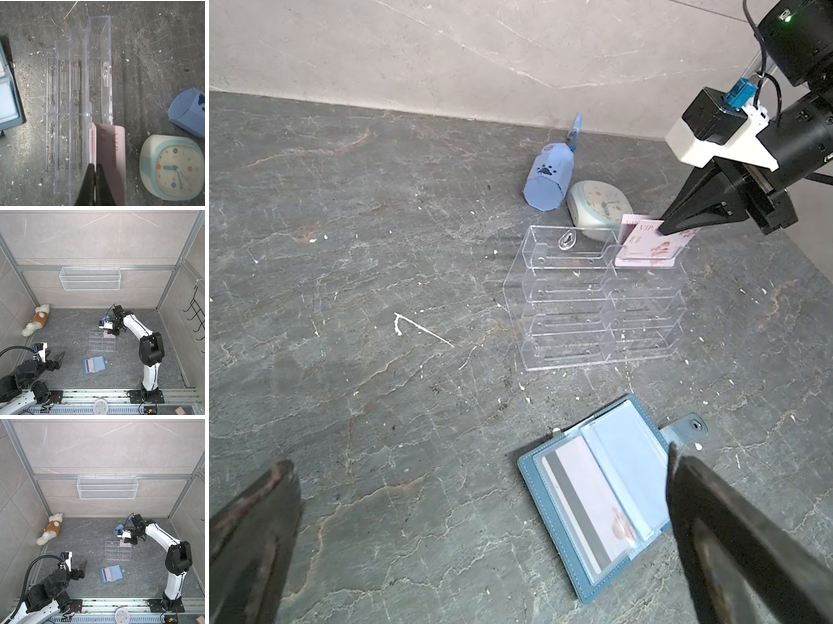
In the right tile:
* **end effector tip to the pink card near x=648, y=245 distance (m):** 0.392
